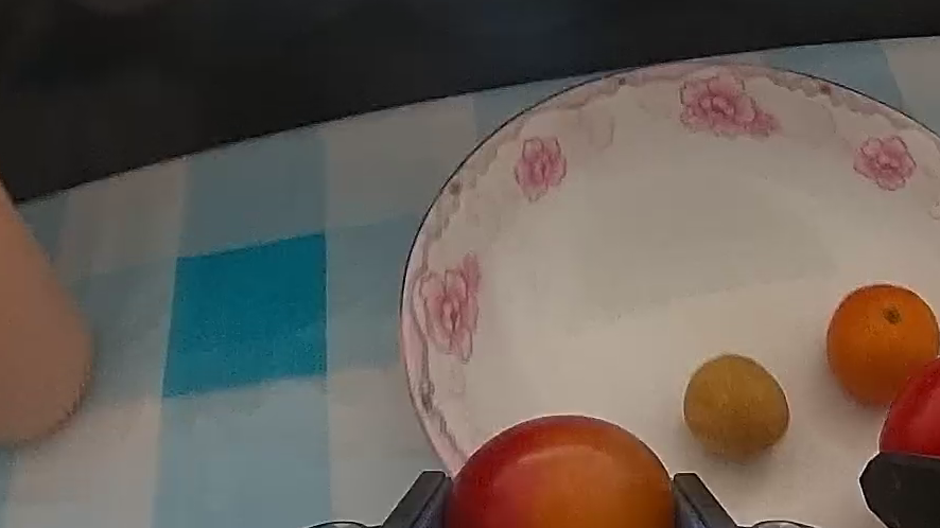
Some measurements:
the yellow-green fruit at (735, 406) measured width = 3 cm
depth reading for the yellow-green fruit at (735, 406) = 19 cm
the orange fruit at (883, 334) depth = 20 cm
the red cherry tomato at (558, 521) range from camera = 12 cm
